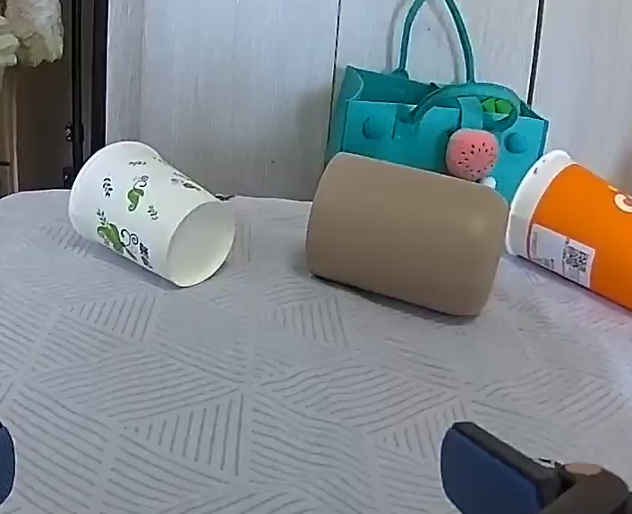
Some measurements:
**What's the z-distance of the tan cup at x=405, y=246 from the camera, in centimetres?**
36.2

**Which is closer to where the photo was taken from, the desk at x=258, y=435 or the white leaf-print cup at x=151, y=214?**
desk

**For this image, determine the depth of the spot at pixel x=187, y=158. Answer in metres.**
1.018

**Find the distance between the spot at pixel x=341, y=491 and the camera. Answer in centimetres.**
23.3

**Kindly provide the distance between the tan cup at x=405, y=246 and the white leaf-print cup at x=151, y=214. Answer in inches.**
5.5

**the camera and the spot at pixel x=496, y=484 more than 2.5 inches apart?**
yes

